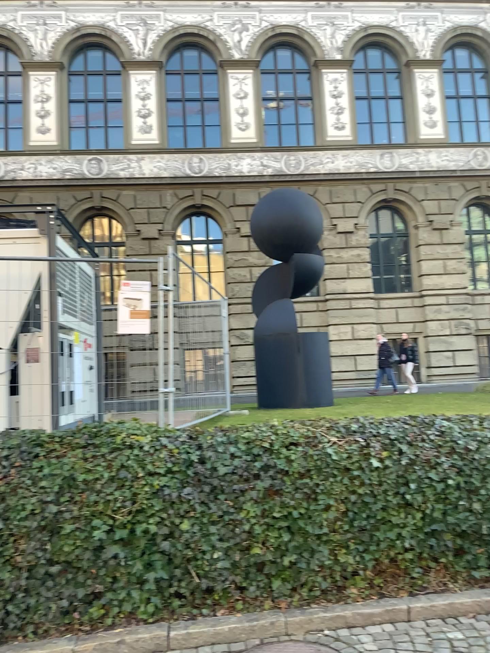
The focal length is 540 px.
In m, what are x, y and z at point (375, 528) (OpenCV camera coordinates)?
(0.94, 1.49, 3.87)

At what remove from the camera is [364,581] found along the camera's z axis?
385cm

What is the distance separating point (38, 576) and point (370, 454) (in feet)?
8.01

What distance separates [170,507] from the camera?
3.77 m

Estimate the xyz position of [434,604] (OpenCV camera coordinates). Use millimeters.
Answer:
(1272, 1911, 3633)

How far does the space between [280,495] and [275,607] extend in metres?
0.73

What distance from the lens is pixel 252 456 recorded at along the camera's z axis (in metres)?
3.94

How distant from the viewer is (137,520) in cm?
374

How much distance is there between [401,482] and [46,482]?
2.52 m

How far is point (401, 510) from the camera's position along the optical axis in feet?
12.8

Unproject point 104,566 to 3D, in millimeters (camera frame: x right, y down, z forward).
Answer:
(-949, 1682, 3693)

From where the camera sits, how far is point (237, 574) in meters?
3.77

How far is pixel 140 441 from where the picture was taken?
13.1 feet

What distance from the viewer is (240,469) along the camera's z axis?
3.88 metres

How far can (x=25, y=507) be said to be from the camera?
367 cm
